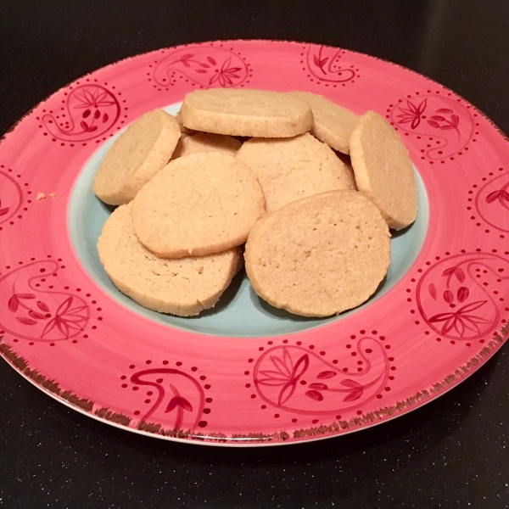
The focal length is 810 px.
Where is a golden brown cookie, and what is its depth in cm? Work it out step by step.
Location: (319, 254)
Edges: (248, 275), (388, 232)
Size in the image = √((388 - 248)² + (275 - 232)²) = 146 px
True size ≈ 5.9 cm
Depth = focal length × true size / size in the image = 810 × 5.9 / 146 = 32.7 cm
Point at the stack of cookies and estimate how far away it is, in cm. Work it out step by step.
Location: (253, 200)
Edges: (110, 215), (416, 192)
Size in the image = √((416 - 110)² + (215 - 192)²) = 307 px
True size ≈ 13.0 cm
Depth = focal length × true size / size in the image = 810 × 13.0 / 307 = 34.3 cm
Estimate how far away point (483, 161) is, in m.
0.366
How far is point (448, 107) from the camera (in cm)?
39.4
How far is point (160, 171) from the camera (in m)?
0.349
